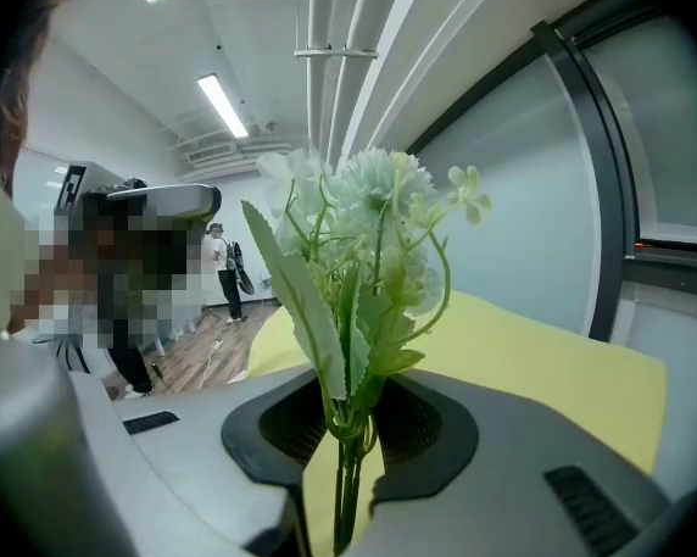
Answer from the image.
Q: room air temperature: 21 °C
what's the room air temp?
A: The room air temperature is 21 °C.
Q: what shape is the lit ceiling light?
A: A long, thin rectangle
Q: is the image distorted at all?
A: Yes, it has a wide-angle fisheye look, with straight lines bending and the corners darkened.
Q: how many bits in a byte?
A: Eight bits
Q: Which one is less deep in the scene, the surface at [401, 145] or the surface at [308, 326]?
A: The surface at [308, 326].
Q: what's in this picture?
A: A gripper holds a bunch of pale artificial-looking flowers by the stems over a yellow surface, in a white room with people in the background.
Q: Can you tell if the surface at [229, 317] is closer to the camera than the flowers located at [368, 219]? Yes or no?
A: No.
